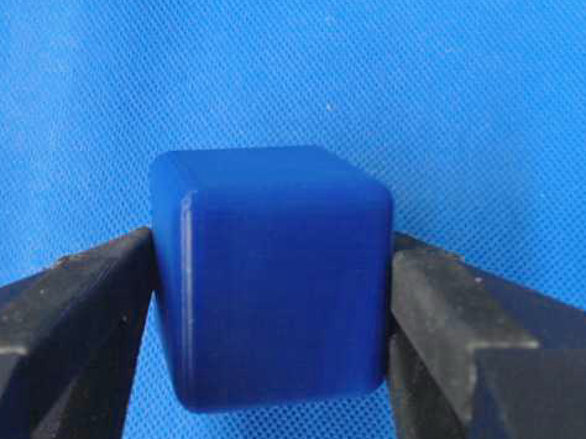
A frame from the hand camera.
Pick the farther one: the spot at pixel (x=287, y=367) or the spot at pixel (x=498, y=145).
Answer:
spot at pixel (x=498, y=145)
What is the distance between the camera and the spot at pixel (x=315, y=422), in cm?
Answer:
17.4
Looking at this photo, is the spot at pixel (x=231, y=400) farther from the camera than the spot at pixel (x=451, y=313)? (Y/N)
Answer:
Y
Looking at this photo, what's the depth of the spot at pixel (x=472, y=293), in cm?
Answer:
11.2
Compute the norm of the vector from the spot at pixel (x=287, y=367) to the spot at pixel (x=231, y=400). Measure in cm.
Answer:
1.0
